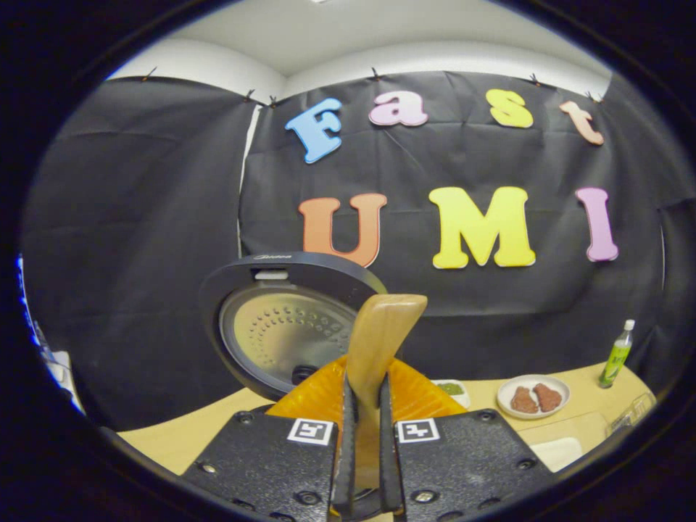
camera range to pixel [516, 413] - 29 centimetres
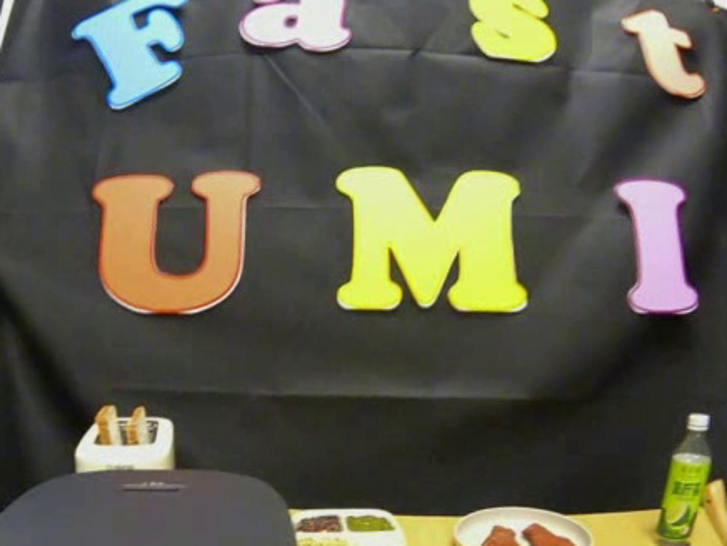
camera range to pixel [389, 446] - 89 centimetres
